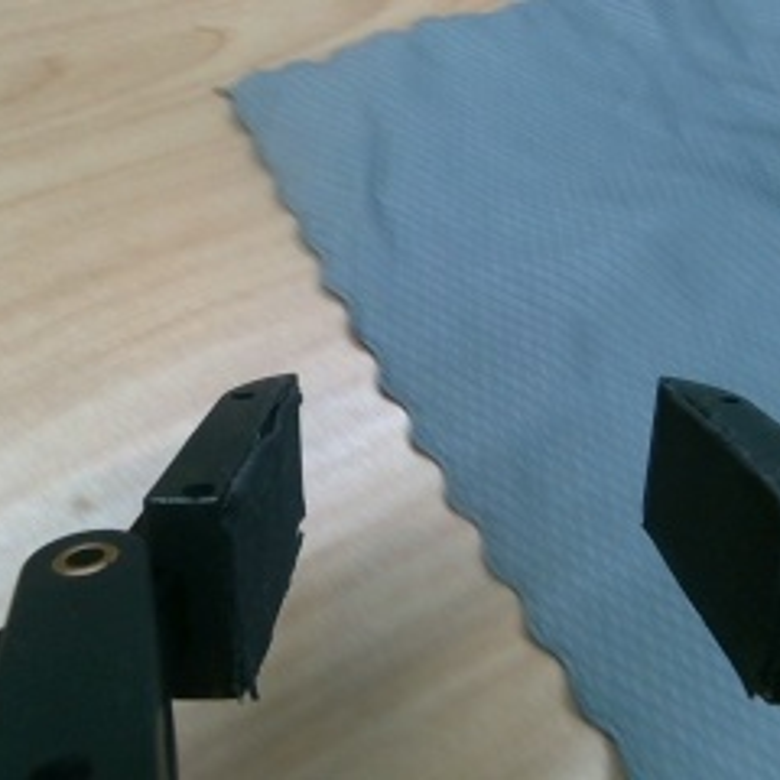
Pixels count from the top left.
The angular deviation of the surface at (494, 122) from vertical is 90 degrees.
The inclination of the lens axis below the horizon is 60 degrees.
